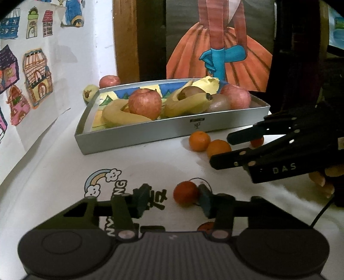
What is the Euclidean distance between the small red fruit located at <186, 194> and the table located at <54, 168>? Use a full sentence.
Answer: The small red fruit located at <186, 194> and the table located at <54, 168> are 7.8 inches apart.
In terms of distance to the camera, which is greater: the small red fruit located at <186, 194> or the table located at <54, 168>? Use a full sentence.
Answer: Between the small red fruit located at <186, 194> and the table located at <54, 168>, the object deeper in the scene is the table.
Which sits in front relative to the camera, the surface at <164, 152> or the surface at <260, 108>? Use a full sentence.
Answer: Measured from the camera, the closer of the surface at <164, 152> and the surface at <260, 108> is the surface at <164, 152>.
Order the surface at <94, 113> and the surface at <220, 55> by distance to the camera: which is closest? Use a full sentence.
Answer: Between the surface at <94, 113> and the surface at <220, 55>, the lens is nearest to the surface at <94, 113>.
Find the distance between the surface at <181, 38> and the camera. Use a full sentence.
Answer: The estimated depth of the surface at <181, 38> from the camera is 23.7 inches.
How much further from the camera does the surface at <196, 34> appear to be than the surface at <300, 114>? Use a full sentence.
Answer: The depth gap between the surface at <300, 114> and the farther surface at <196, 34> is 17.4 inches.
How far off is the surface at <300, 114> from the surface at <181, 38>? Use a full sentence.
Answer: Measured point to point, the surface at <181, 38> and the surface at <300, 114> are 25.9 inches apart.
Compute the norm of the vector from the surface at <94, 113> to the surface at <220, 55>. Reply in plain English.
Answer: Straight-line distance, the surface at <94, 113> to the surface at <220, 55>: 25.8 inches.
